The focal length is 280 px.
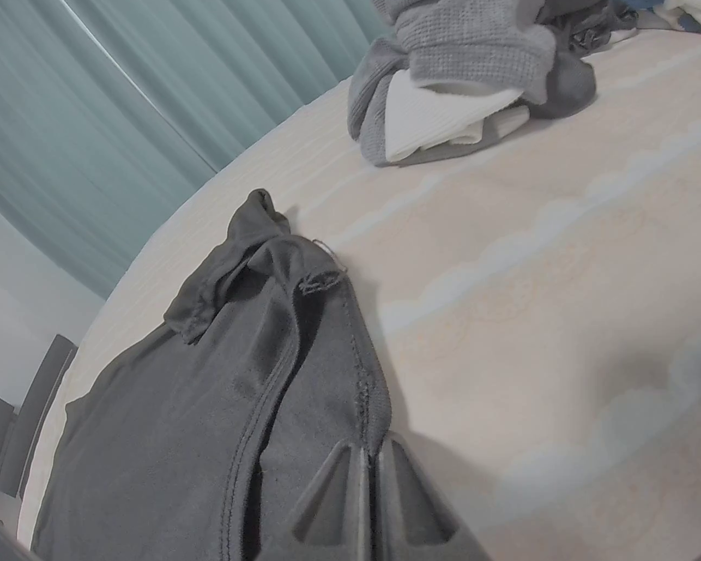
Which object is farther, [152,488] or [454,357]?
[152,488]

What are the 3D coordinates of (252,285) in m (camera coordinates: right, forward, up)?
(-0.065, 0.183, -0.003)

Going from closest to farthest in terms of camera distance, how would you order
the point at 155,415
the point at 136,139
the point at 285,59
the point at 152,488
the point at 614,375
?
1. the point at 614,375
2. the point at 152,488
3. the point at 155,415
4. the point at 285,59
5. the point at 136,139

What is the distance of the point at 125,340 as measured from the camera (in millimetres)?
359

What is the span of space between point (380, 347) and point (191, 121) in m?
1.596

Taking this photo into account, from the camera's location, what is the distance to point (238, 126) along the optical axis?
1256 millimetres

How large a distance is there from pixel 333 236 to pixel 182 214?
0.947 m

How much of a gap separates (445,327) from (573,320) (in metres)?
0.045

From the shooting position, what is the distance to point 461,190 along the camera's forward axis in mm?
144

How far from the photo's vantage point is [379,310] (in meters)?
0.123

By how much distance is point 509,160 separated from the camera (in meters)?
0.138

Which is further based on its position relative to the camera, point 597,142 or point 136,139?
point 136,139

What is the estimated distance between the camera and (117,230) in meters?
1.566

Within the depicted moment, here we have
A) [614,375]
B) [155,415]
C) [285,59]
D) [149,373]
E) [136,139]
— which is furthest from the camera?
[136,139]

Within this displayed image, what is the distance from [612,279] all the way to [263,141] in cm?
100.9

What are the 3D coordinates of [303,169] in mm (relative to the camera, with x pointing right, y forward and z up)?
(-57, 332, 135)

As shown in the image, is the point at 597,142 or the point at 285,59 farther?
the point at 285,59

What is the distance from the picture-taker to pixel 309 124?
55.9 centimetres

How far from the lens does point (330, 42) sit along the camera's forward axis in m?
1.032

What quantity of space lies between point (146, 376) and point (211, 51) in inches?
56.79

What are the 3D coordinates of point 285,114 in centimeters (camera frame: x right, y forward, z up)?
(-31.9, 124.0, 80.2)

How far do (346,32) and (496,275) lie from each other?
4.645 feet

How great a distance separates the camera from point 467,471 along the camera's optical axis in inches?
2.62
